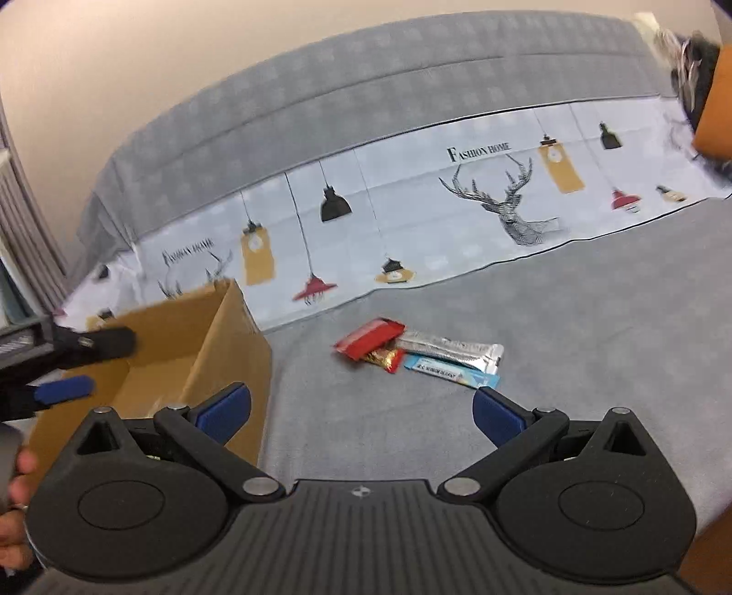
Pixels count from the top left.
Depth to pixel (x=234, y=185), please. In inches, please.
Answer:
23.5 inches, roughly.
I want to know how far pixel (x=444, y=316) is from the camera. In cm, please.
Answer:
42.3 centimetres from the camera.
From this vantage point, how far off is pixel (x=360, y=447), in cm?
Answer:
It's 30.8 centimetres away.
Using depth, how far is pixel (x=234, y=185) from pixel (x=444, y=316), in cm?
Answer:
About 46.4 centimetres apart.
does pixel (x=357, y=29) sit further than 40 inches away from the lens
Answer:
nope
